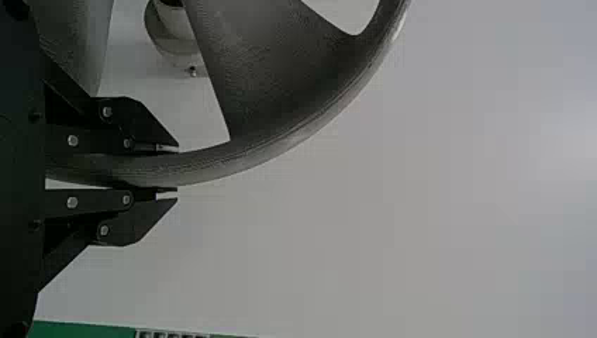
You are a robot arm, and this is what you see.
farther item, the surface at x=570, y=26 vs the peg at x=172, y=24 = surface at x=570, y=26
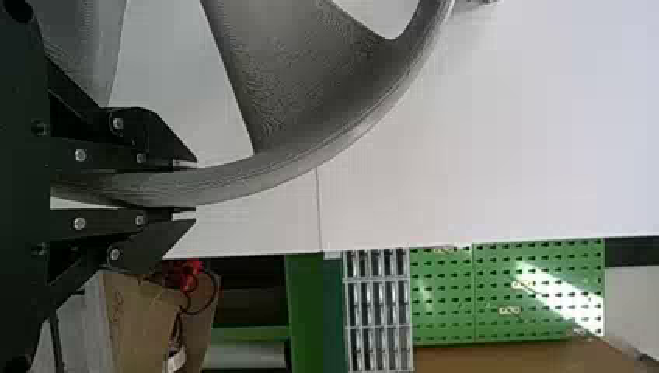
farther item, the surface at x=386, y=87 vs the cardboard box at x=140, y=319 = cardboard box at x=140, y=319
